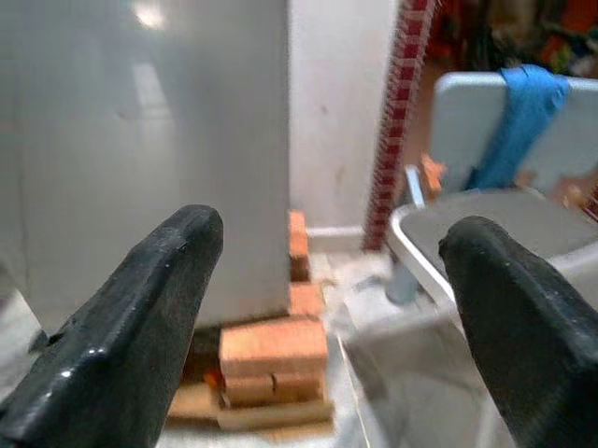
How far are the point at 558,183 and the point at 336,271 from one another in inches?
24.92

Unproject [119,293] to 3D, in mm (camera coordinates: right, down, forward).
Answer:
(-30, 12, 63)

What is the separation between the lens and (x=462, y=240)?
0.095m

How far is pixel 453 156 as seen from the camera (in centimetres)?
81.9

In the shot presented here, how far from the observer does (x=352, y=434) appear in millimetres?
819

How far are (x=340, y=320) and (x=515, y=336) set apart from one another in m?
1.015

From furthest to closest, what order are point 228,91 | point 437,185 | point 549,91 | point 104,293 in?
1. point 437,185
2. point 549,91
3. point 228,91
4. point 104,293

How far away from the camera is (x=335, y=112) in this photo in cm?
101.3

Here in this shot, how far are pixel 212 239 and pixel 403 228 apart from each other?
0.664 meters

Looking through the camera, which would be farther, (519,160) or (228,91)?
(519,160)

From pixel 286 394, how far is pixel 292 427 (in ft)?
0.267

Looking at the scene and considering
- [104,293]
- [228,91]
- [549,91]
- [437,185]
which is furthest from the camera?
[437,185]

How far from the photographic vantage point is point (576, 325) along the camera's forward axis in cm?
6.1

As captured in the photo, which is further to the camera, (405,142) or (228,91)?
(405,142)

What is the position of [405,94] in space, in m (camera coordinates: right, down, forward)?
(0.269, -0.316, 0.962)

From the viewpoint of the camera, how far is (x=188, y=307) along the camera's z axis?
8.3cm

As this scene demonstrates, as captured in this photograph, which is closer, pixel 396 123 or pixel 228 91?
pixel 228 91

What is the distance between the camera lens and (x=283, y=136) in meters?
0.566

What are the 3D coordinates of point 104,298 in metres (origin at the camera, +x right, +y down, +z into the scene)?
(-0.032, 0.013, 0.063)

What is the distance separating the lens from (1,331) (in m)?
1.000

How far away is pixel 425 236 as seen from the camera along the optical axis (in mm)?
707

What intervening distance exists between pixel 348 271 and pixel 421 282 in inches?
21.40

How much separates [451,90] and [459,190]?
25.1cm
